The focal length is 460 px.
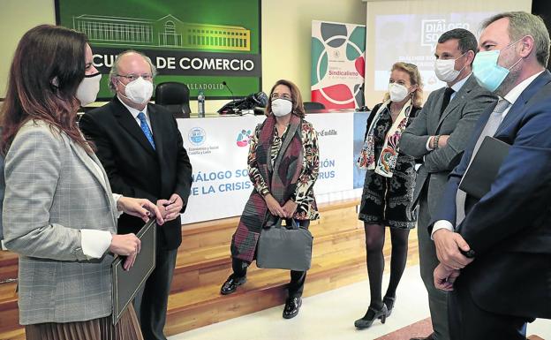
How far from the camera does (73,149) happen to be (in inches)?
49.1

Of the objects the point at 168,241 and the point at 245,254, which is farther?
the point at 245,254

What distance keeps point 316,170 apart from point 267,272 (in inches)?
36.2

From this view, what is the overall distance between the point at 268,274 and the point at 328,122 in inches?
60.8

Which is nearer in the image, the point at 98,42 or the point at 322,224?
the point at 322,224

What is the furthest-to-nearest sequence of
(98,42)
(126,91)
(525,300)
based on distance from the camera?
(98,42) > (126,91) > (525,300)

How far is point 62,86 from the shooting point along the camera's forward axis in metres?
1.26

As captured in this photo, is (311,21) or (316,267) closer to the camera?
(316,267)

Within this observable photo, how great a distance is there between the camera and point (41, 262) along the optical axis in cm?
124

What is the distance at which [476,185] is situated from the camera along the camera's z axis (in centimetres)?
137

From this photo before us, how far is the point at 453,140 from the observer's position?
1.96m

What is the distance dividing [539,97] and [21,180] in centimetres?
140

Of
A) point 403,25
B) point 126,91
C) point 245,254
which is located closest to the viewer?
point 126,91

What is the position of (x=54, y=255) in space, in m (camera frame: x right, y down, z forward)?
(-0.57, 0.22, 1.18)

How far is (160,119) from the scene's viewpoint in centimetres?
220

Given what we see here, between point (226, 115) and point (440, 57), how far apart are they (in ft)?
6.83

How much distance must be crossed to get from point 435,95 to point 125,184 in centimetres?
154

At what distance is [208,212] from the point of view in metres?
3.63

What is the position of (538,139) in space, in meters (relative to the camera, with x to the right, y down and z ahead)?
(0.70, -0.08, 1.23)

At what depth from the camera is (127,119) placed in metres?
2.05

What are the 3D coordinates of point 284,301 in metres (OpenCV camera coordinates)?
(0.06, 0.90, 3.17)

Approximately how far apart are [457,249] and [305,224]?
1546 mm

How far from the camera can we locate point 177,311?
8.97 feet
